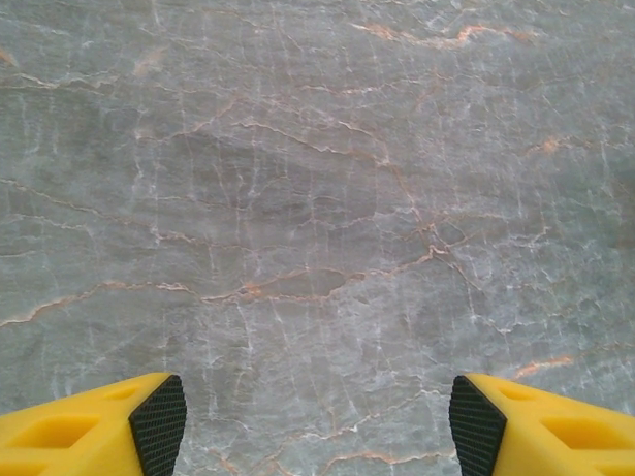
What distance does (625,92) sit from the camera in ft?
1.251

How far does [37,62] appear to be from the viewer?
0.213 meters

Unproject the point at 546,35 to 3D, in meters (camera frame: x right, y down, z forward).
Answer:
(0.203, -0.179, 0.361)

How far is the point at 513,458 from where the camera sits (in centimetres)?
6.7

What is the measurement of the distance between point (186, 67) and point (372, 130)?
0.406 feet

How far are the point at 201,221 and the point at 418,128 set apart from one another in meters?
0.166

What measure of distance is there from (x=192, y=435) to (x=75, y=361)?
0.220 feet

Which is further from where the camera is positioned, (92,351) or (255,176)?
(255,176)

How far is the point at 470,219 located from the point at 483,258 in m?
0.029

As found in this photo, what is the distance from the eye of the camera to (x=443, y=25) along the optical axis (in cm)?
32.0

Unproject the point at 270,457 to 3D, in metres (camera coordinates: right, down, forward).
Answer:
(-0.025, 0.116, 0.211)

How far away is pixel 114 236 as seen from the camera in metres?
0.208

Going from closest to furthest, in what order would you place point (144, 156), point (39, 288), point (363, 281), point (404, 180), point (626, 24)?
1. point (39, 288)
2. point (144, 156)
3. point (363, 281)
4. point (404, 180)
5. point (626, 24)

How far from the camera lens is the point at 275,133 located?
0.251 m

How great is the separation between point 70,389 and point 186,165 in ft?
0.417

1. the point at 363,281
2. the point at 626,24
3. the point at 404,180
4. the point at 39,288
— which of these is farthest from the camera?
the point at 626,24

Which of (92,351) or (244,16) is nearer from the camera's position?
(92,351)

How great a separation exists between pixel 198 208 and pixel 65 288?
77 mm

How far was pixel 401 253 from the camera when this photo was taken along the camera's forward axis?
0.865 feet

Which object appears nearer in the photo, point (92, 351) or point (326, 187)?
point (92, 351)

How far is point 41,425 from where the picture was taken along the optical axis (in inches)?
2.67

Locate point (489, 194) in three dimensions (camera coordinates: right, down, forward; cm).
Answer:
(12.7, -3.2, 29.9)

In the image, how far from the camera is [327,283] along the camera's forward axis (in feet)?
0.796
